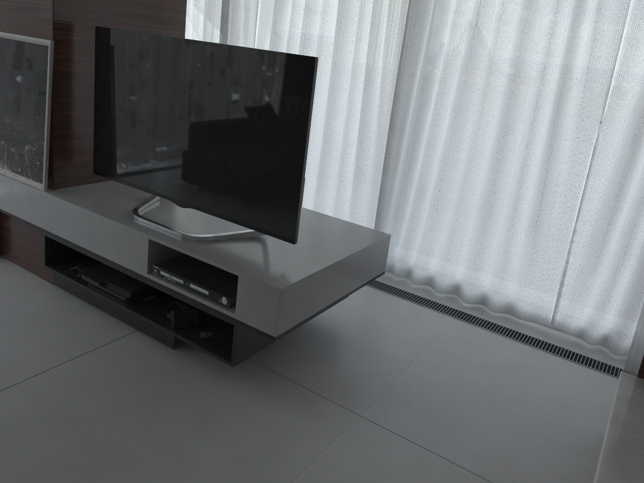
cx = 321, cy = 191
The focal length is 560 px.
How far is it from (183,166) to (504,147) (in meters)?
1.65

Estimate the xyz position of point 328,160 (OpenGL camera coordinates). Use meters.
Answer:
(0.04, 0.21, -3.58)

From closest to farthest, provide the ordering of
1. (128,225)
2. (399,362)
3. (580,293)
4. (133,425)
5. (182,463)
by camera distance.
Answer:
1. (182,463)
2. (133,425)
3. (128,225)
4. (399,362)
5. (580,293)

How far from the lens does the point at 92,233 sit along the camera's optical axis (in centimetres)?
247

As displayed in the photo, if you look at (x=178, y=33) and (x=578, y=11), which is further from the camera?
(x=178, y=33)

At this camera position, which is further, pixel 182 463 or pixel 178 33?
pixel 178 33

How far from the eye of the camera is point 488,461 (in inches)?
76.8

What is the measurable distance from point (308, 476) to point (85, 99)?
1990 millimetres

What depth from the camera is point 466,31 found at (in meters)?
3.00

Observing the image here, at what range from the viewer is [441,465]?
191cm

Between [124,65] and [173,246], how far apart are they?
2.93 feet

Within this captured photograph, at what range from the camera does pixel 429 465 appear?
190cm

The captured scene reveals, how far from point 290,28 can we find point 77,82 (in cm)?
144

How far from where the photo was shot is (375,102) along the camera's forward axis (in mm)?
3373

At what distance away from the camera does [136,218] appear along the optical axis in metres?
2.43

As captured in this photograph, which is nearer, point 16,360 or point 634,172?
point 16,360

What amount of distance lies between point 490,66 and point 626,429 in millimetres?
2248

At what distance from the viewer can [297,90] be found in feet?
6.59

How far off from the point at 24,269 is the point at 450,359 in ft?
7.33

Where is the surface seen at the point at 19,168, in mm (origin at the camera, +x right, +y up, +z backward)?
(-1499, 114, -2751)

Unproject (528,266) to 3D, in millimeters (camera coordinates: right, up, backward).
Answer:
(1096, -398, -2948)

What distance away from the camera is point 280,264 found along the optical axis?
7.01ft

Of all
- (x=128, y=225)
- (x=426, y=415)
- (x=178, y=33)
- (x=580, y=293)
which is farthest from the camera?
(x=178, y=33)
